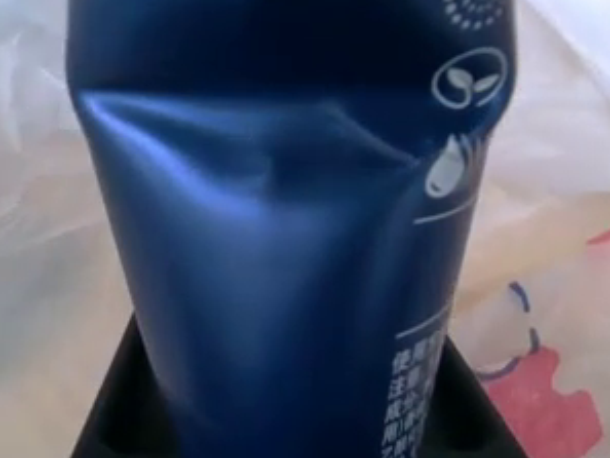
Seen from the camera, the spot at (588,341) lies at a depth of 19.5 centimeters.
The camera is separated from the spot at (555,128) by 17.1 centimeters.
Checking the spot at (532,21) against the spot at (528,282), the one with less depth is the spot at (532,21).
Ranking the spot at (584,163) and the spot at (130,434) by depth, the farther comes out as the spot at (584,163).
